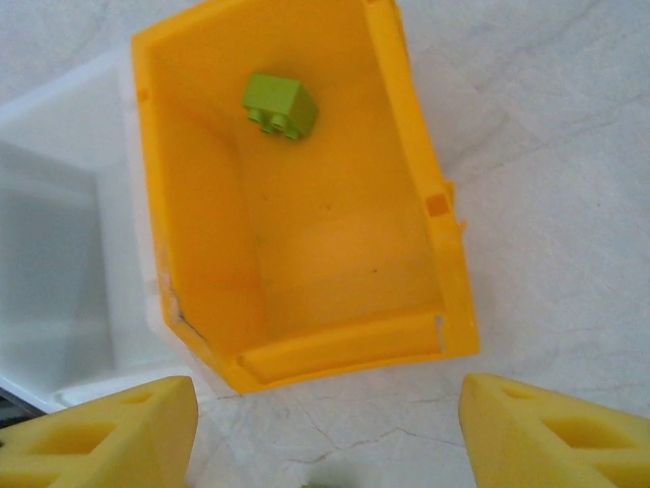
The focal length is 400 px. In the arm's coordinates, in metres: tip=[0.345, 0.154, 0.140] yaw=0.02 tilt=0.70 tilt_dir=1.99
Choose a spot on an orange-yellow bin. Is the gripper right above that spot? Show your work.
Orange-yellow bin: pixel (310, 259)
Going straight down, the gripper lands at: (390, 357)
Gap right in the picture ≈ -0.048 m
Gap up in the picture ≈ 0.051 m
Picture right, in the arm's axes = (cos(yaw), sin(yaw)) = (cos(0.02), sin(0.02)) = (1.000, 0.020)
Picture up, in the arm's axes = (-sin(yaw), cos(yaw)) = (-0.020, 1.000)
Move = gap right * picture right + gap up * picture up = -0.048 * (1.000, 0.020) + 0.051 * (-0.020, 1.000) = (-0.049, 0.050) m
Target = tip + move = (0.345, 0.154) + (-0.049, 0.050) = (0.296, 0.204) m
Length of the move = sqrt((-0.049)^2 + 0.050^2) = 0.070 m
Lined up (within 0.02 m)? 0.070 >= 0.02, so no
